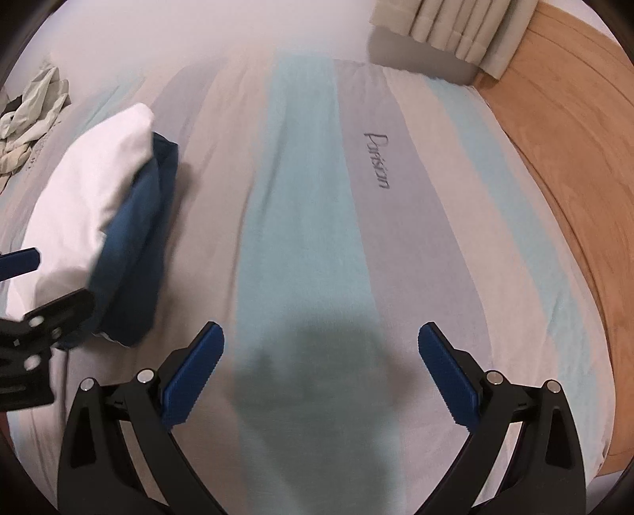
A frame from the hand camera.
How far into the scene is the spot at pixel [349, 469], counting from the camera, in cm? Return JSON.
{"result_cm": 17.2}
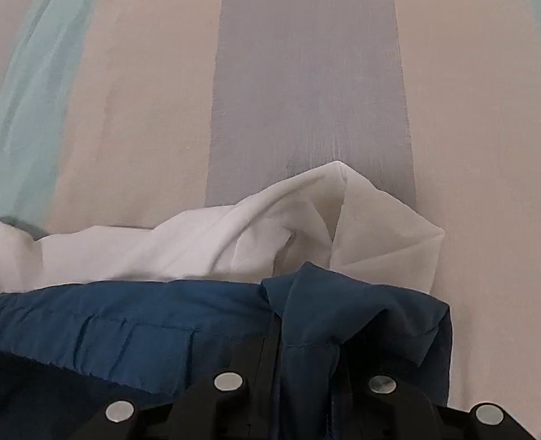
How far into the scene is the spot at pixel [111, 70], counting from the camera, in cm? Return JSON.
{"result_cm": 26.8}
